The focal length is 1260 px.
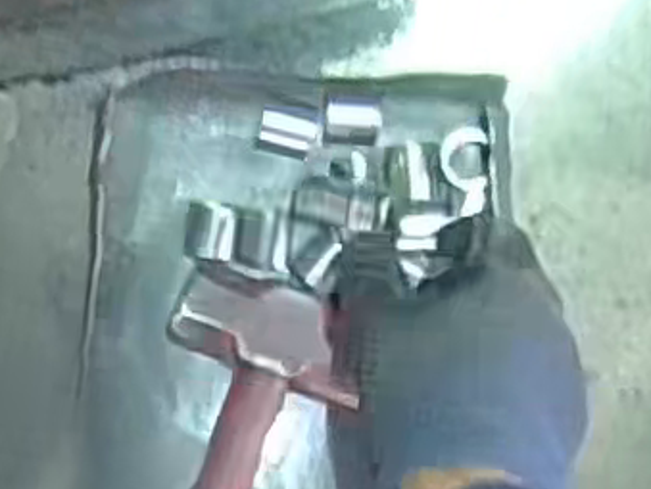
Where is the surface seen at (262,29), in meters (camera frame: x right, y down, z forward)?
(-0.031, -0.105, 0.613)

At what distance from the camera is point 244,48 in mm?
615

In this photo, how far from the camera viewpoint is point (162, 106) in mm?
604

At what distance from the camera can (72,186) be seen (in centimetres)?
61.6

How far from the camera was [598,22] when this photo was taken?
61.9 centimetres

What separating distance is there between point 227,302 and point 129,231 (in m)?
0.064

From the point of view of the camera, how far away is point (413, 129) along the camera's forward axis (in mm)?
613

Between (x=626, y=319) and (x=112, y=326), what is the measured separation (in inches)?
10.04

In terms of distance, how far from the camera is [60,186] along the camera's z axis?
0.615 meters

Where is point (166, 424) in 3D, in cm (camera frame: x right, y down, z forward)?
(-7.8, 8.8, 61.1)

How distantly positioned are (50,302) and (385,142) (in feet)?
0.603

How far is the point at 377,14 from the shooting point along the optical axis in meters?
0.619

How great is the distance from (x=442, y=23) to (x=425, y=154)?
0.070 metres

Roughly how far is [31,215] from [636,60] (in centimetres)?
30.7

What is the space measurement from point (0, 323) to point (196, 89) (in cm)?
15.4

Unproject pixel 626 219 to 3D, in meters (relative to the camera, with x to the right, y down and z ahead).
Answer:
(0.148, -0.012, 0.638)

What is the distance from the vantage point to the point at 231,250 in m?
0.600

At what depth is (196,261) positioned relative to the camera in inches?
23.42
